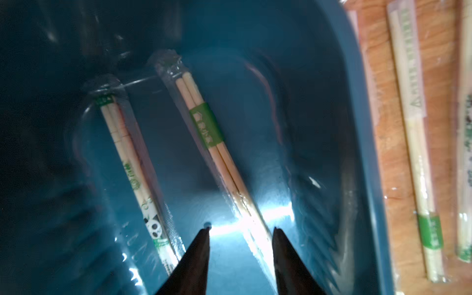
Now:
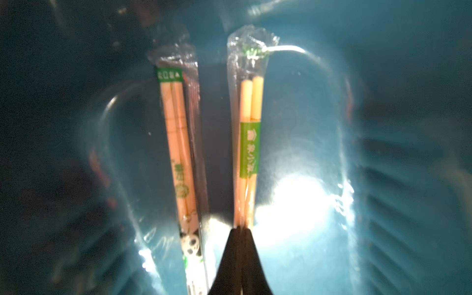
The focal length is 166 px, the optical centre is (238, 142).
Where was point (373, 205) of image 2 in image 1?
[306, 177]
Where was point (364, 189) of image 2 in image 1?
[299, 165]
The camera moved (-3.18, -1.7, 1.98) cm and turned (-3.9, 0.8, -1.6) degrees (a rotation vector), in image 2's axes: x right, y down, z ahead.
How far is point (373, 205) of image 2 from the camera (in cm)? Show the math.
Same point in image 1: (306, 177)
Lens distortion: small
Without the rotation = (306, 177) rotated by (3.9, -0.8, 1.6) degrees = (302, 167)
Disparity in x = 302 - 373 = -71 px
Pixels from centre = 302 - 238 = 64 px
Depth = (focal length * move right - pixels from centre * move ahead) / disparity = (166 * (-3.18) - 64 * 1.98) / (-71) = (-527.88 - 126.72) / (-71) = -654.6 / (-71) = 9.2 cm
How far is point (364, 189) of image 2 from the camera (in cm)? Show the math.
Same point in image 1: (299, 165)
Lens distortion: small
Without the rotation = (299, 165) rotated by (3.9, -0.8, 1.6) degrees = (295, 155)
Disparity in x = 295 - 364 = -69 px
Pixels from centre = 295 - 238 = 57 px
Depth = (focal length * move right - pixels from centre * move ahead) / disparity = (166 * (-3.18) - 57 * 1.98) / (-69) = (-527.88 - 112.86) / (-69) = -640.74 / (-69) = 9.3 cm
